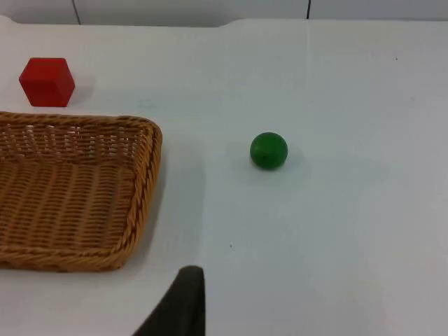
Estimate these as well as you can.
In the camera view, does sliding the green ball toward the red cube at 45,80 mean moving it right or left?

Left.

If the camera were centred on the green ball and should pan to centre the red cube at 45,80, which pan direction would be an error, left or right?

Right.

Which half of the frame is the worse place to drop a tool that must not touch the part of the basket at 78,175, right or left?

Left.

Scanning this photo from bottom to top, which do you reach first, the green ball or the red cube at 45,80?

The green ball.

